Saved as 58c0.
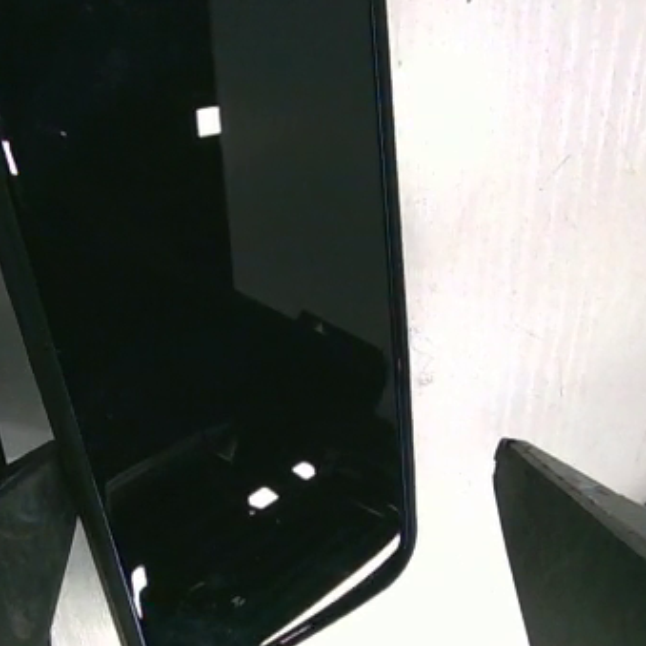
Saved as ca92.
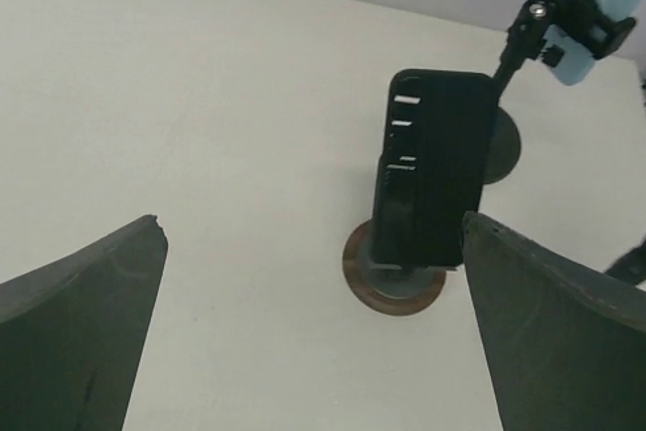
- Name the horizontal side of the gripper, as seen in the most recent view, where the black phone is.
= right
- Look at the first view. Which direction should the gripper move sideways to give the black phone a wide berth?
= right
